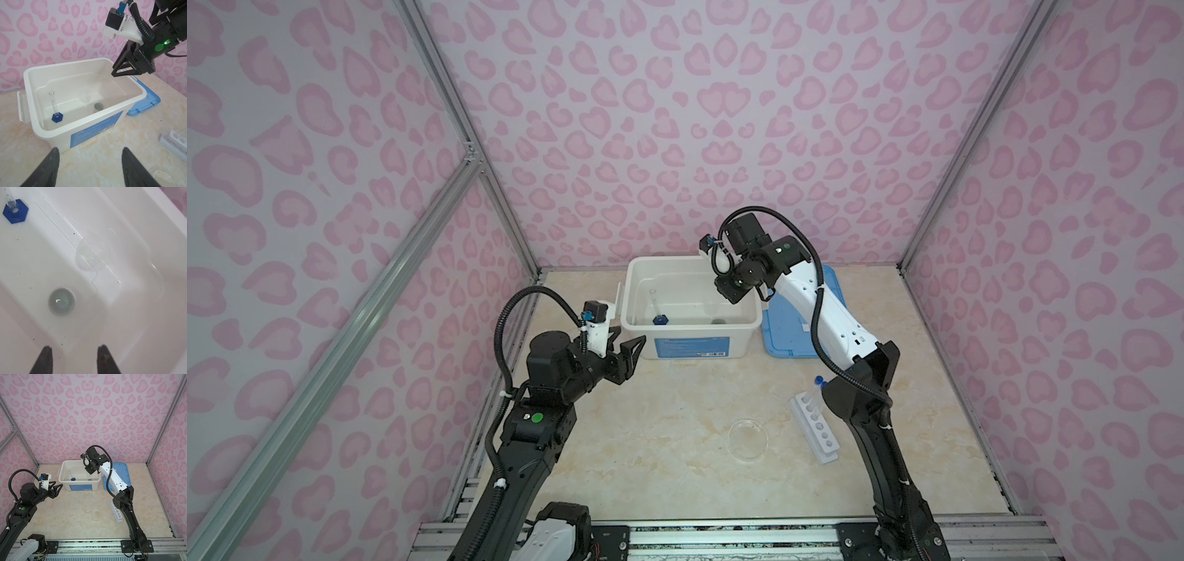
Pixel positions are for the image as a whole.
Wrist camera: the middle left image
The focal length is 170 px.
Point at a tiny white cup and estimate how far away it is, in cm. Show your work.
Position in the image: (61, 301)
Endpoints: (48, 302), (74, 302)
Size in pixels = 74 − 48 = 26 px
Physical size ≈ 4.5 cm
Distance = focal length × physical size / size in pixels = 170 × 4.5 / 26 = 29.4 cm
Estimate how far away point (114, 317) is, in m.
0.258
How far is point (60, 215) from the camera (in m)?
0.312
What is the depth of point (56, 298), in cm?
29.3
